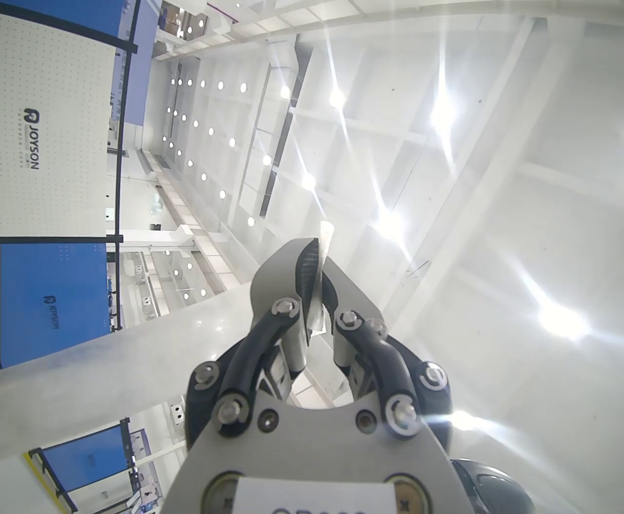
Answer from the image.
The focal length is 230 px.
> Determine the additional camera distance of the surface at (315, 35) over the surface at (566, 293).
2.49 meters
> What's the depth to the surface at (327, 425)?
0.06 meters
> Please identify which of the surface at (70, 119) and the surface at (527, 453) is nearest the camera.
The surface at (70, 119)
> Tell me the distance from the viewpoint to the surface at (86, 165).
1.60 meters
> Determine whether the surface at (117, 60) is positioned at a distance of less than 3.5 meters from the camera.
Yes
